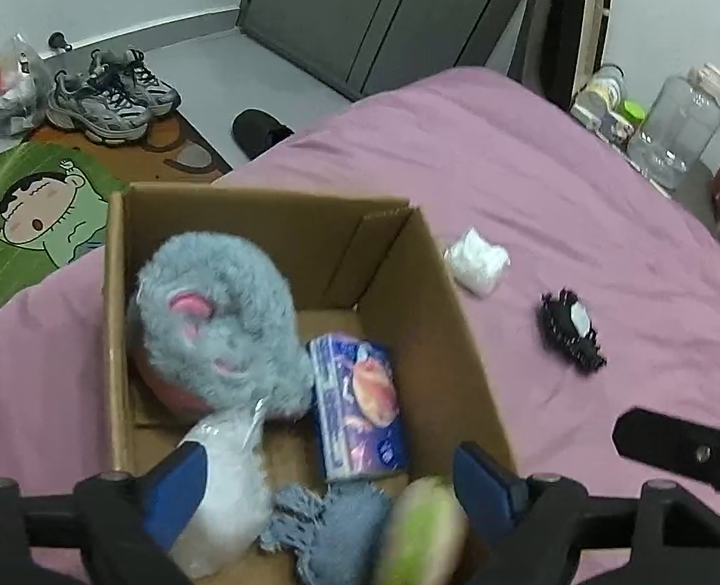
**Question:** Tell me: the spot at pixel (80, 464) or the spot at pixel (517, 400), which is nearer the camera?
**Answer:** The spot at pixel (80, 464)

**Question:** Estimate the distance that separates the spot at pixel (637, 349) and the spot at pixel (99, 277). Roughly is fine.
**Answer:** 0.42m

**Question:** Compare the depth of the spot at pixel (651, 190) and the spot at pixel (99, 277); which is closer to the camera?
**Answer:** The spot at pixel (99, 277)

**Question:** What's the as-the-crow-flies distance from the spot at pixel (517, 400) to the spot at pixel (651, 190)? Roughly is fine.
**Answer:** 0.46m

